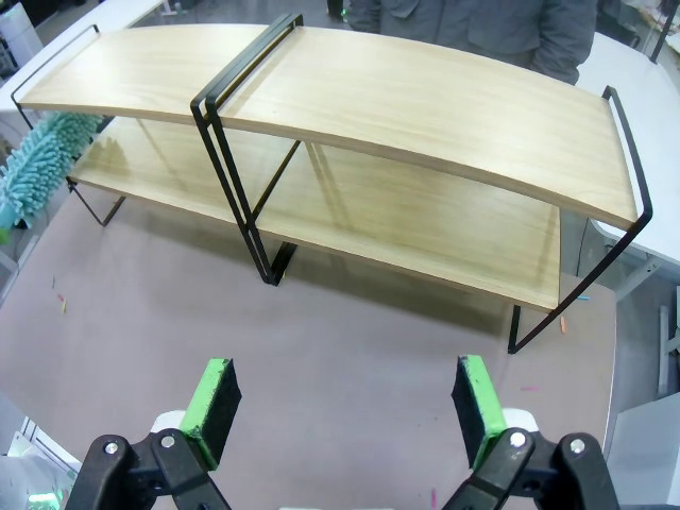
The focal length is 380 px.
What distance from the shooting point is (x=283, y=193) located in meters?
0.51

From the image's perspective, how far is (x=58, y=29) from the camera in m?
2.33

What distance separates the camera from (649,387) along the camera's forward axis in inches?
42.17

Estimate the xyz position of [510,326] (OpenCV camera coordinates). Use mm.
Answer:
(273, 103, 571)

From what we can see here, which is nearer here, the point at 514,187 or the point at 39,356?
the point at 514,187

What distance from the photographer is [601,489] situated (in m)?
0.07

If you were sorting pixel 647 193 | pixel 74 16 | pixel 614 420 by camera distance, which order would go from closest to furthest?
1. pixel 647 193
2. pixel 614 420
3. pixel 74 16

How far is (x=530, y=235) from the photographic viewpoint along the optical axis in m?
0.47

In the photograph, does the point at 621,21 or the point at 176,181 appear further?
the point at 621,21

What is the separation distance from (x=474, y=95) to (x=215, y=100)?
0.25 m

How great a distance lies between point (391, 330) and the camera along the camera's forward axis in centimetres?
57.8

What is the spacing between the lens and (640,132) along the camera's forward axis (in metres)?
0.84

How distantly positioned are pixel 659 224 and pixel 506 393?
59.4 centimetres

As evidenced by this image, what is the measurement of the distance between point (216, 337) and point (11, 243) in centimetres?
185.8

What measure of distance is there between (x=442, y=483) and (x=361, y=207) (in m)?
0.40

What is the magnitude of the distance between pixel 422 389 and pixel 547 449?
46.2 cm

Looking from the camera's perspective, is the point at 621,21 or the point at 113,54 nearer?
the point at 113,54

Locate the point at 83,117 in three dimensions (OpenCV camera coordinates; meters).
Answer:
(-0.444, -0.250, 0.525)

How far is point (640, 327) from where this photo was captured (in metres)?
1.19

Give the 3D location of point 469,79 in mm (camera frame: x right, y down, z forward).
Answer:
(134, -192, 355)

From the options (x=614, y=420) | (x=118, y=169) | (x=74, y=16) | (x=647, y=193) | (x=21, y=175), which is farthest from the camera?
(x=74, y=16)

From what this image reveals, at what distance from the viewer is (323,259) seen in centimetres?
64.4

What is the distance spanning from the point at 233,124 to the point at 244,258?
34.5cm
